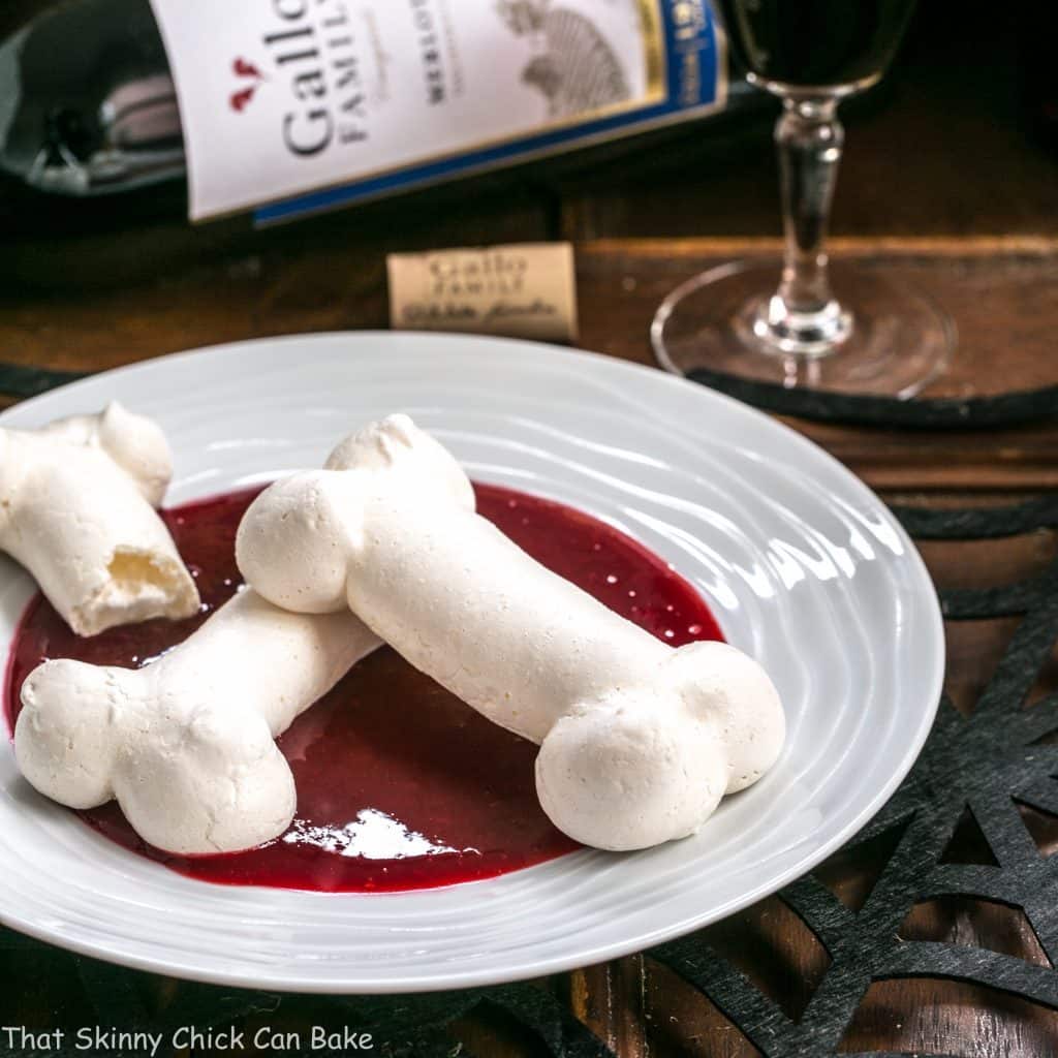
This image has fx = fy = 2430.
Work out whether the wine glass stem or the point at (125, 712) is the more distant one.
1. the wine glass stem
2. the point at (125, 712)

1. the wine glass stem

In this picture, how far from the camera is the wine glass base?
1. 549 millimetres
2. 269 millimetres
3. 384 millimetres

1. 549 millimetres

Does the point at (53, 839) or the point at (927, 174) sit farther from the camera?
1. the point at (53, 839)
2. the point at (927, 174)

2. the point at (927, 174)

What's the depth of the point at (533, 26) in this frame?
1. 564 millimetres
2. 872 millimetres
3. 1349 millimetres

1. 564 millimetres

